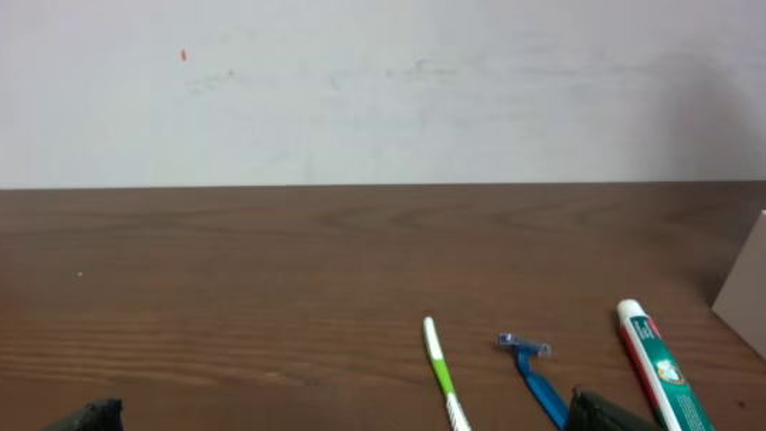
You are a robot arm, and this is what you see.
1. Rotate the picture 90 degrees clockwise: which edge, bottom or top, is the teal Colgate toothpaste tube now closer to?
bottom
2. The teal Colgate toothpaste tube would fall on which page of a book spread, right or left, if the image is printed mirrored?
left
